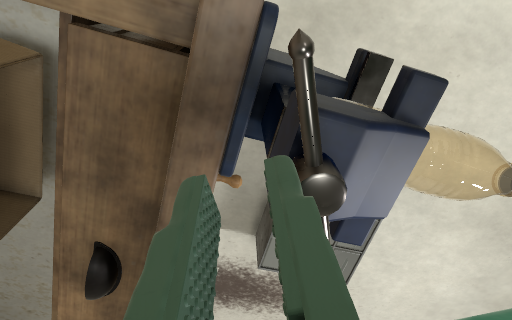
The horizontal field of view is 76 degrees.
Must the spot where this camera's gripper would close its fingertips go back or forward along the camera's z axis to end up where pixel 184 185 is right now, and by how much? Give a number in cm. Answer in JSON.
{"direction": "back", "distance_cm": 2.3}

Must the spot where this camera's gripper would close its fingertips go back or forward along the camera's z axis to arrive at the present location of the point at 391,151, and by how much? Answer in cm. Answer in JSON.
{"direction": "forward", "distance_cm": 6.9}

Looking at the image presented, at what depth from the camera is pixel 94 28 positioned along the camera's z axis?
32.5cm

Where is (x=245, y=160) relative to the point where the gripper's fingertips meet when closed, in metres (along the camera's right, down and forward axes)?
(-0.026, -0.004, 0.870)

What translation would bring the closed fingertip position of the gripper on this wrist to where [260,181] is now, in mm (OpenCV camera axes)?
(21, 64, 905)

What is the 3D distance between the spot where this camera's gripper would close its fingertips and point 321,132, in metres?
0.068

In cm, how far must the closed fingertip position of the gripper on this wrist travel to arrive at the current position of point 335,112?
7.7

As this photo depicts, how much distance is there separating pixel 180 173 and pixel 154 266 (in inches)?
9.67

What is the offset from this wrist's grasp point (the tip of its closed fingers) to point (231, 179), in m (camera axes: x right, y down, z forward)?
(-0.045, 0.036, 0.542)

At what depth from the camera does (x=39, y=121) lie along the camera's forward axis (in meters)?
0.753

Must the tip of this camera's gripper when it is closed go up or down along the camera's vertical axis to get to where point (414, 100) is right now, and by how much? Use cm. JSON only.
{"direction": "up", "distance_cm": 4.5}

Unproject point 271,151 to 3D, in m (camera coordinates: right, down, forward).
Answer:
(0.012, -0.006, 0.249)

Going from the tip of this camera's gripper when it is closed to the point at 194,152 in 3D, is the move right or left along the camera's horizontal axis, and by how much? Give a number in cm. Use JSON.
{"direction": "left", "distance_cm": 5.3}

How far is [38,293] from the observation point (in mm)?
1219

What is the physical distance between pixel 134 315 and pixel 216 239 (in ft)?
0.155

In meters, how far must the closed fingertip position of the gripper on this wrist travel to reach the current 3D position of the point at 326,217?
0.071

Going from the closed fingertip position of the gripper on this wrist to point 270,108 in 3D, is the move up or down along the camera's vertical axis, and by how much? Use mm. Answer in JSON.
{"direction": "up", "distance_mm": 51}

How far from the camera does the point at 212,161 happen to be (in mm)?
322

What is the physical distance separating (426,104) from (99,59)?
300mm

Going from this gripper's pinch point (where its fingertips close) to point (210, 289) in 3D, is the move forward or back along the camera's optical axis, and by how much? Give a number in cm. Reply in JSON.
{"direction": "back", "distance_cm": 4.7}
